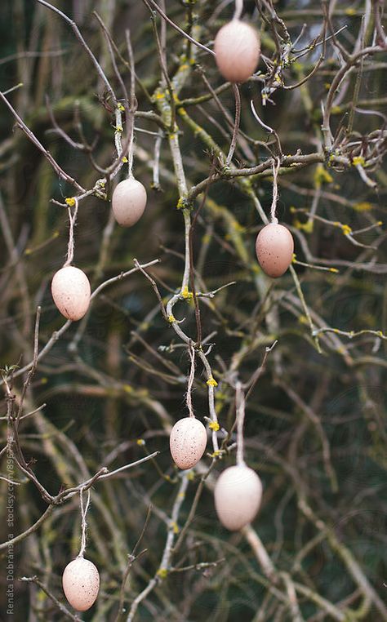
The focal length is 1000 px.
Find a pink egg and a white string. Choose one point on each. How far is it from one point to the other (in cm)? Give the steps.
Pink egg: pixel (237, 496), depth ≈ 84.6 cm
White string: pixel (240, 422), depth ≈ 80.4 cm
Difference in the image plane ≈ 6.7 cm
Depth difference = 84.6 - 80.4 = 4.2 cm
Distance = sqrt(difference in the image plane^2 + depth difference^2) = sqrt(6.7^2 + 4.2^2) = 7.9 cm
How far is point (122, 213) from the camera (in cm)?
100.2
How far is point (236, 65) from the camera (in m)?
0.837
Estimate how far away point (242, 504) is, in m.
0.849
